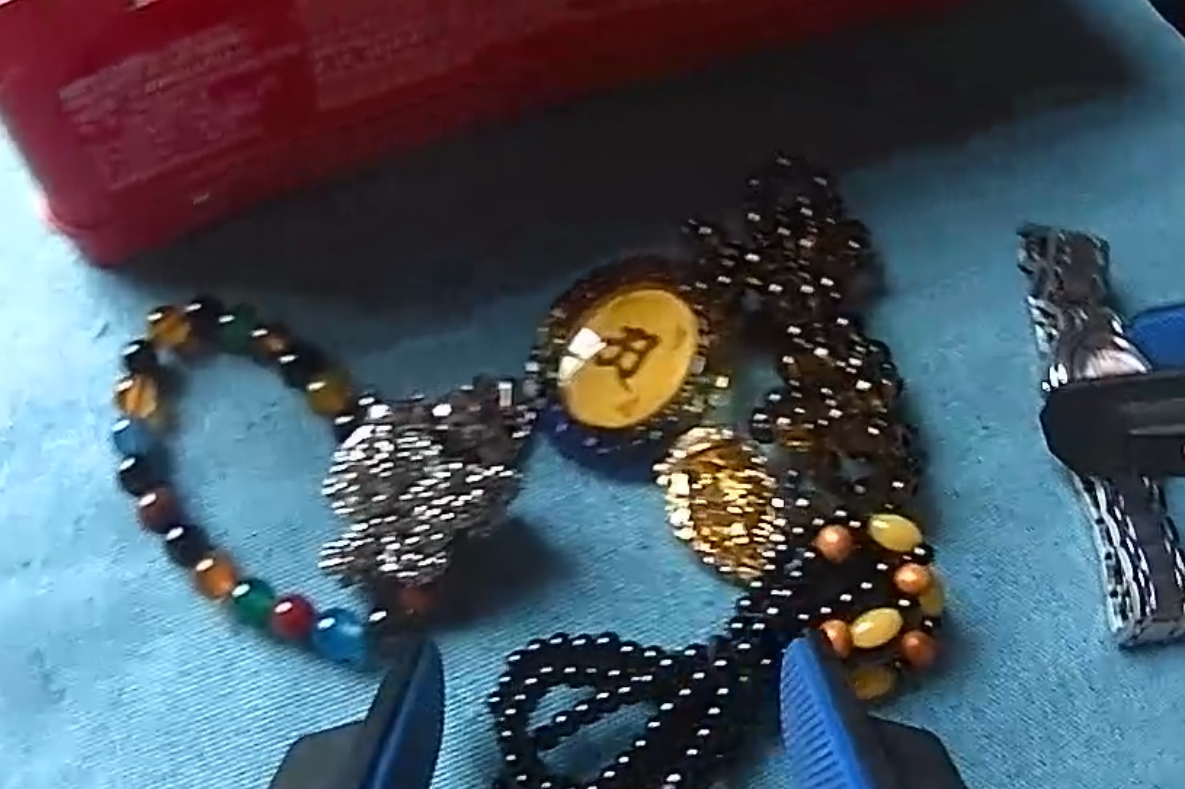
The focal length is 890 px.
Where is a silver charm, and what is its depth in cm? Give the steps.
Location: (422, 477)
Endpoints: (327, 468), (513, 499)
Size in the image = sqrt((513 - 327)^2 + (499 - 468)^2) = 189 px
Physical size: about 2.9 cm
Depth = focal length * physical size / size in the image = 890 * 2.9 / 189 = 13.7 cm
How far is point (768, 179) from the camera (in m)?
0.17
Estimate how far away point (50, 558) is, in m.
0.14
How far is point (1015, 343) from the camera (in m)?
0.17
